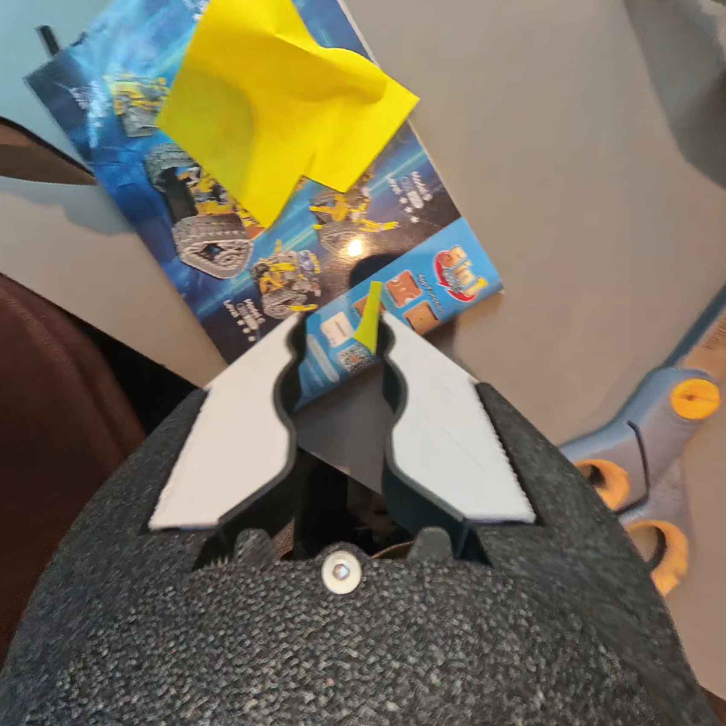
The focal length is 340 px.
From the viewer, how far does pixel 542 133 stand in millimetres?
140

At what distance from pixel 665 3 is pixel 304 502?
54.6cm

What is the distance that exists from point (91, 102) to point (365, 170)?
0.124 metres

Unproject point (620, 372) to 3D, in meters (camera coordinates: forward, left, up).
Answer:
(0.161, -0.114, -0.004)

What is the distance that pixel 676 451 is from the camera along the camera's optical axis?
0.506 ft

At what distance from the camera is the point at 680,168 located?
0.141 meters

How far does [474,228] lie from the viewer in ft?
0.491

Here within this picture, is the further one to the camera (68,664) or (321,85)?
(321,85)

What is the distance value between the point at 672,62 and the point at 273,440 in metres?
0.197

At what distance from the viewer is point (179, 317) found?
0.543ft

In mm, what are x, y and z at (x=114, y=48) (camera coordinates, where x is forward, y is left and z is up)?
(135, 105, 133)

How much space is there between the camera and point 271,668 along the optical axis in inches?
1.70

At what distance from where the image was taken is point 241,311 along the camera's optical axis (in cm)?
15.8

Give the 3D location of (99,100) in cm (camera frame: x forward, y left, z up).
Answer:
(14.0, 11.5, 11.4)

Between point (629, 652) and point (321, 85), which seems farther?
point (321, 85)

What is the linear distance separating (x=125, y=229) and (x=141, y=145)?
0.126 feet

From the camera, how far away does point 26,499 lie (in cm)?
13.5

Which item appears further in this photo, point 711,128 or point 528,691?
point 711,128

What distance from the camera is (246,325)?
6.30 inches

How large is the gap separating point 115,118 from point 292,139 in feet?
0.263

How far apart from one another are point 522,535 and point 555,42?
0.174m
